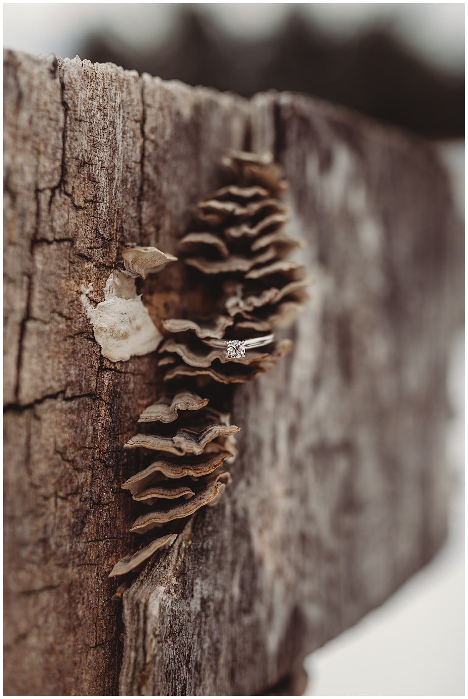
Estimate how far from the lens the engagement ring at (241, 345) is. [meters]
Roughly 0.129 m.
